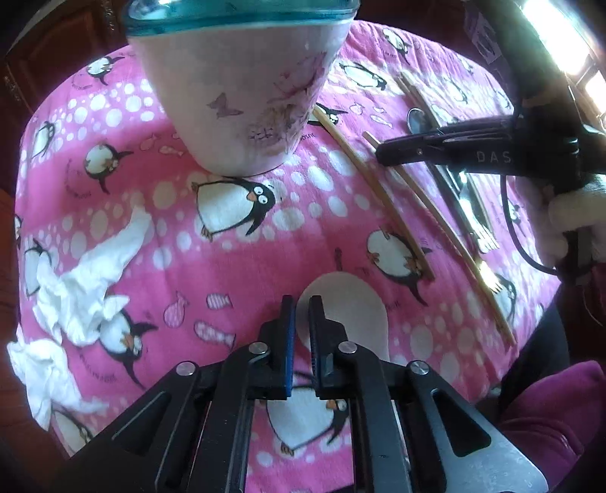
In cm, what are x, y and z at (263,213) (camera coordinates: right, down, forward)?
(-2.3, -2.2, 14.4)

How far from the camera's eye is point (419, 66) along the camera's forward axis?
0.235 metres

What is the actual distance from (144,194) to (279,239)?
103 millimetres

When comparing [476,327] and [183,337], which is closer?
[183,337]

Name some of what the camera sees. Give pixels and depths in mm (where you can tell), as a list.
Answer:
- crumpled tissue (71, 288)
- white spoon (349, 303): 132 mm

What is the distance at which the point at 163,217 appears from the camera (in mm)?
132

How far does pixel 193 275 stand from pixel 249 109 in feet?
0.306

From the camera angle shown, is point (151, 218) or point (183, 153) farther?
point (183, 153)

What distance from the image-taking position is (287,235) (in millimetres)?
141

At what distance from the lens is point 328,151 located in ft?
0.550

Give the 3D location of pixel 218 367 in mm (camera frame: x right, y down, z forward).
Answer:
(-29, 43, 72)

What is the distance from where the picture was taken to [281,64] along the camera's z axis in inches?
2.79

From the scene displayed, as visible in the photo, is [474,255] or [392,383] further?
[474,255]

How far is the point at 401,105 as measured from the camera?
210 mm

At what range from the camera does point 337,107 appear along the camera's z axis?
18.7 cm

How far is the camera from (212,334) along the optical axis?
11.5 centimetres

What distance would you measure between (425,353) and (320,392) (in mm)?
101

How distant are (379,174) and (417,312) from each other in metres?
0.106
